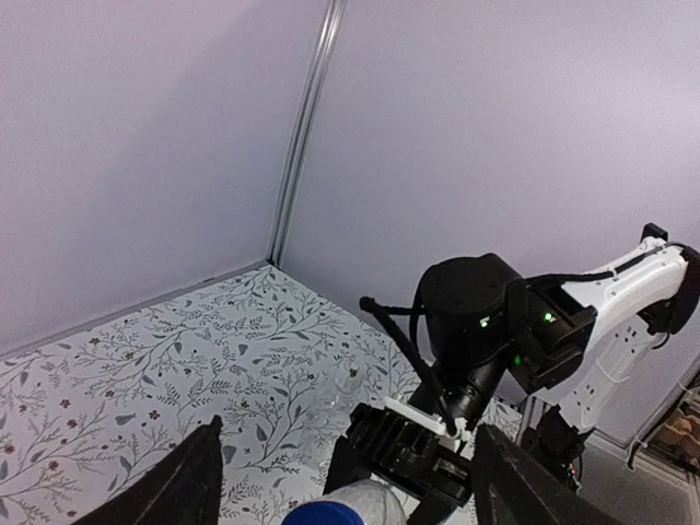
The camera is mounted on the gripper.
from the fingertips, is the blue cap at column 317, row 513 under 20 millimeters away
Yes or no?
no

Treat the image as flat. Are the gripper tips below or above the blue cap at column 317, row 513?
above

